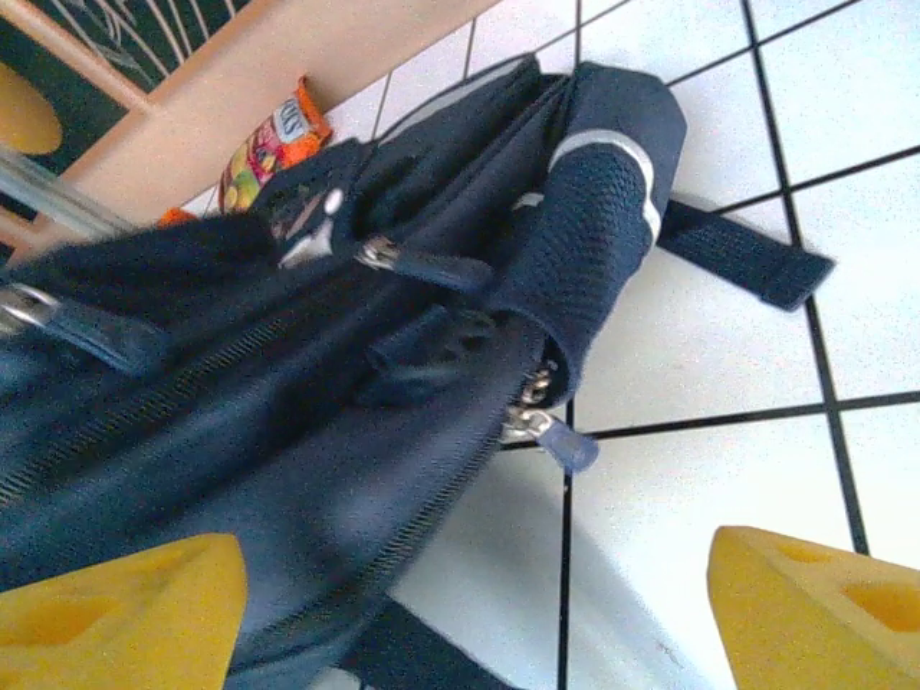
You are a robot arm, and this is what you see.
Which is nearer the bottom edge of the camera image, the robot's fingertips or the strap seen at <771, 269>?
The robot's fingertips
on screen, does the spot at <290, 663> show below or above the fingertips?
Below
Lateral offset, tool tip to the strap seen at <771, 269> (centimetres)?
Right: 12.2 centimetres
